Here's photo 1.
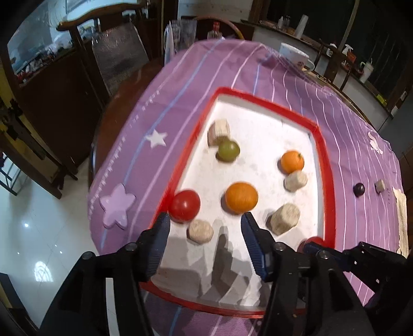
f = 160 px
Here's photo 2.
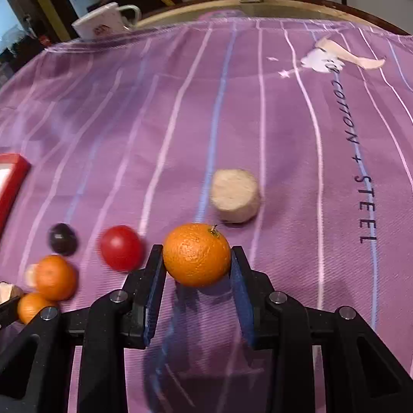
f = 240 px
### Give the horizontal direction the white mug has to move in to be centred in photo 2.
right

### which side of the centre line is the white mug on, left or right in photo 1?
right

